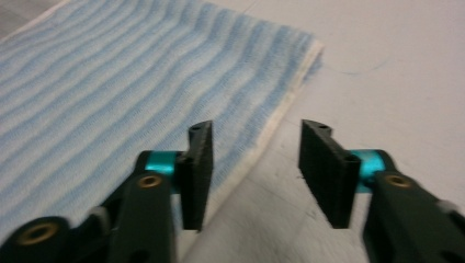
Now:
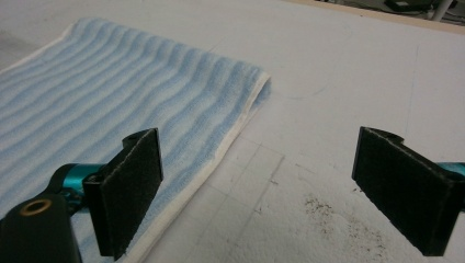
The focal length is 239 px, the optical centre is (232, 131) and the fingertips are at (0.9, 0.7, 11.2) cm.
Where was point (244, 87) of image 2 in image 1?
[290, 58]
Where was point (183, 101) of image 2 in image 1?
[215, 74]
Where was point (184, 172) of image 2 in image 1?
[221, 163]
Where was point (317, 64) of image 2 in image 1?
[376, 31]
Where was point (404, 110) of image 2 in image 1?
out of view
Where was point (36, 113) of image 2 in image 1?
[47, 85]
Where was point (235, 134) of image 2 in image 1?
[280, 117]
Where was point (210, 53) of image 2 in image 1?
[245, 14]
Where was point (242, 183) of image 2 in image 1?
[290, 178]
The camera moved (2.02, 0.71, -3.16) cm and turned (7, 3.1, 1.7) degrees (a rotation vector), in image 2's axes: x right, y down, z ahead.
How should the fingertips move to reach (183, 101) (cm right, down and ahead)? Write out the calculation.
Same point in image 1: (215, 74)
Lens distortion: small
Corrected for the turn = (215, 74) rotated by (-7, -3.1, -1.7) degrees = (201, 105)
Disparity in x = 201 - 183 = 18 px
Pixels from centre = 201 - 232 = -31 px
Depth = (focal length * move right - pixels from centre * move ahead) / disparity = (239 * 2.02 - (-31) * (-3.16)) / 18 = (482.78 - 97.96) / 18 = 384.82 / 18 = 21.4 cm
Right of the camera = (x - centre x) * depth / focal length = (183 - 232) * 21.4 / 239 = -4.4 cm
Down from the camera = (y - centre y) * depth / focal length = (101 - 131) * 21.4 / 239 = -2.7 cm
Offset = (right, down, depth) - fingertips = (-4.4, -2.7, 21.4) - (0.9, 0.7, 11.2) = (-5.3, -3.4, 10.2) cm
Between the fingers? no
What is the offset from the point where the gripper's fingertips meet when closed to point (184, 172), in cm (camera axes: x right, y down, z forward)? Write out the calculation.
Same point in image 1: (221, 163)
Lens distortion: small
Corrected for the turn = (221, 163) rotated by (-7, -3.1, -1.7) degrees = (209, 194)
Disparity in x = 209 - 184 = 25 px
Pixels from centre = 209 - 232 = -23 px
Depth = (focal length * move right - pixels from centre * move ahead) / disparity = (239 * 2.02 - (-23) * (-3.16)) / 25 = (482.78 - 72.68) / 25 = 410.1 / 25 = 16.4 cm
Right of the camera = (x - centre x) * depth / focal length = (184 - 232) * 16.4 / 239 = -3.3 cm
Down from the camera = (y - centre y) * depth / focal length = (172 - 131) * 16.4 / 239 = 2.8 cm
Offset = (right, down, depth) - fingertips = (-3.3, 2.8, 16.4) - (0.9, 0.7, 11.2) = (-4.2, 2.1, 5.2) cm
Between the fingers? no
